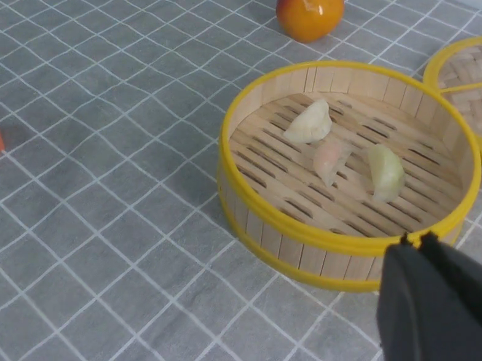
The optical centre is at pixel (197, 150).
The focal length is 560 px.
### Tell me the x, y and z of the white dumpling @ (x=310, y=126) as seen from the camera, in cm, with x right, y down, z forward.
(10.9, -2.3, 54.0)

